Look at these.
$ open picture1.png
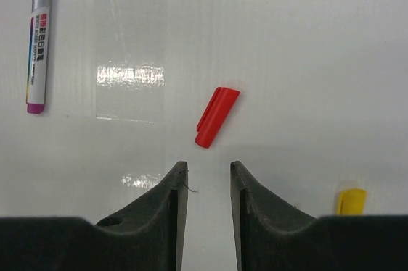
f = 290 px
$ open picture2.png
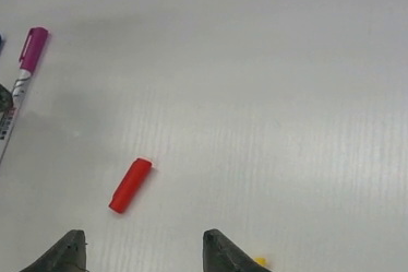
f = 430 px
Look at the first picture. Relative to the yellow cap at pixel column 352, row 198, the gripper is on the left.
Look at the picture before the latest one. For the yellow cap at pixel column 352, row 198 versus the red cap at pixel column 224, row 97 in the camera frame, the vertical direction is down.
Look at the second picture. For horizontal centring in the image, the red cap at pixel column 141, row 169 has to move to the right.
